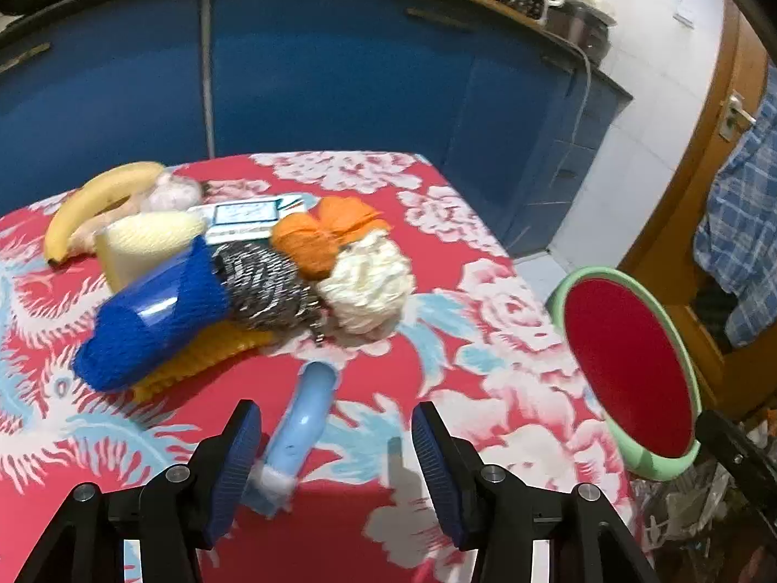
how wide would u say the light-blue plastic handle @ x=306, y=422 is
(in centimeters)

Approx. 1.9 centimeters

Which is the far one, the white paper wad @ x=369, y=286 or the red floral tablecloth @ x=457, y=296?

The red floral tablecloth

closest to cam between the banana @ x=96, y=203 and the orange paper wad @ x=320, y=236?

The orange paper wad

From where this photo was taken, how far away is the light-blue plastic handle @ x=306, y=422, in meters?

Approx. 0.151 meters

